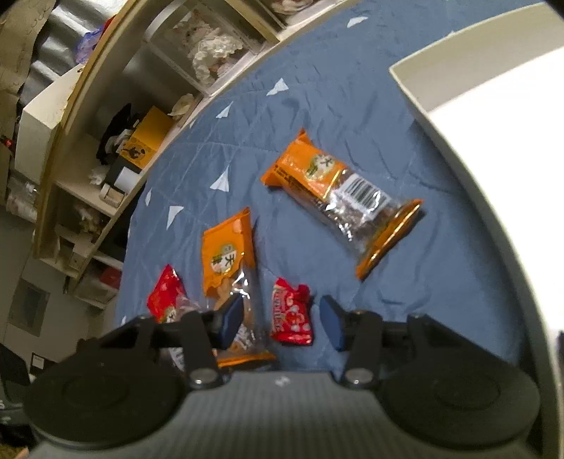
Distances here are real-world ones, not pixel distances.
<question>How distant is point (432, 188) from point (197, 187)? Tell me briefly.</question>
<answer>As the crow flies, point (197, 187) to point (432, 188) is 11.0 inches.</answer>
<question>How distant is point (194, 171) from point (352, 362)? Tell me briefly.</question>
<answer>As the crow flies, point (352, 362) to point (194, 171) is 14.0 inches.</answer>
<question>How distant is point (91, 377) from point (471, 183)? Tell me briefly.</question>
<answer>As the crow flies, point (471, 183) to point (91, 377) is 6.3 inches.</answer>
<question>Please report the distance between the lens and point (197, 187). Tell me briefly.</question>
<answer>Point (197, 187) has a depth from the camera of 13.0 inches.</answer>
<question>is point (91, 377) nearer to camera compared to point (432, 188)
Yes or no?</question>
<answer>yes</answer>
